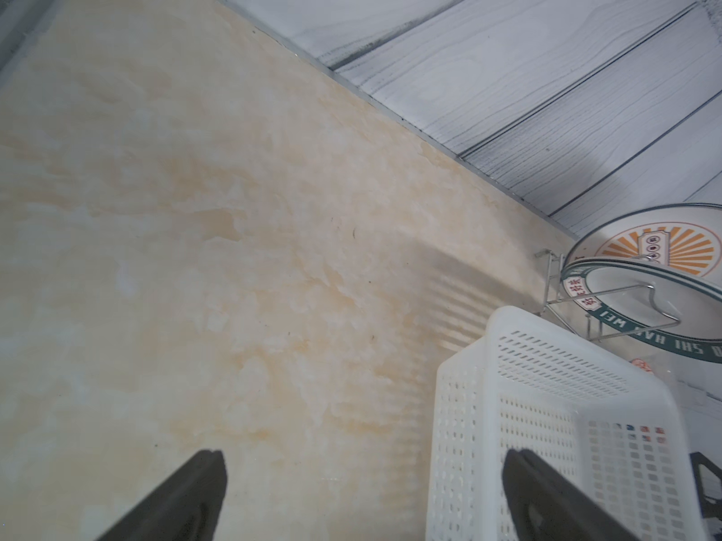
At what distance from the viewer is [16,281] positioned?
18.4 centimetres

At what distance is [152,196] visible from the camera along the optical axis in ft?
0.78

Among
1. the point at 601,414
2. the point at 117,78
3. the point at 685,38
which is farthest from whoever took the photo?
the point at 601,414

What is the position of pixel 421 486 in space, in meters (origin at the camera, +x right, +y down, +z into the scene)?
(0.058, 0.195, 0.285)

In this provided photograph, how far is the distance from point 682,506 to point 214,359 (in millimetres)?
513

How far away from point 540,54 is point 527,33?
0.097ft

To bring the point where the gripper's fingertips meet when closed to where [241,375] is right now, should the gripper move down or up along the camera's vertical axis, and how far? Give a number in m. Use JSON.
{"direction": "down", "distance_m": 0.024}

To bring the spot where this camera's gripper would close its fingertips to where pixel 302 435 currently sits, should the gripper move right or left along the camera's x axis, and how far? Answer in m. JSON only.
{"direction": "left", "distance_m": 0.047}

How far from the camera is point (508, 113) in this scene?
1.383ft

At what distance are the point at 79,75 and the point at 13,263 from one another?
145mm

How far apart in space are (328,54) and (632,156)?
447mm

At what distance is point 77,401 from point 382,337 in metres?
0.24

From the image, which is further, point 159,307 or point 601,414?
point 601,414

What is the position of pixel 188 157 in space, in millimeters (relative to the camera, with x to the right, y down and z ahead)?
(-148, -90, 261)

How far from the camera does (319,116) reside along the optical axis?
349mm

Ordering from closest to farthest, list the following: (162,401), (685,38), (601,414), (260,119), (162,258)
(162,401)
(162,258)
(260,119)
(685,38)
(601,414)

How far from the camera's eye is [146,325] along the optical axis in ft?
0.69

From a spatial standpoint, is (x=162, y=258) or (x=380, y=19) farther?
(x=380, y=19)

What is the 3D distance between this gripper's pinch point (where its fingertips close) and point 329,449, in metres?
0.18

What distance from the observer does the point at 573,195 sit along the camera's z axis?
0.53m

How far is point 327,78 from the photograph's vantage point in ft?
1.21

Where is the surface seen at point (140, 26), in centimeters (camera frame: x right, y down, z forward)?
(-19.5, -20.1, 27.2)

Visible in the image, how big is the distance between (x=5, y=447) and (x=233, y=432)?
0.12 metres

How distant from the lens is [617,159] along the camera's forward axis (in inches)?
18.21

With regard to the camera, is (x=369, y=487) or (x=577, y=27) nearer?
(x=369, y=487)

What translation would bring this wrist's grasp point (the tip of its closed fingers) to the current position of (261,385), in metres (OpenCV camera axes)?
(-0.078, 0.033, 0.146)

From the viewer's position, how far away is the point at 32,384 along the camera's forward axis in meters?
0.17
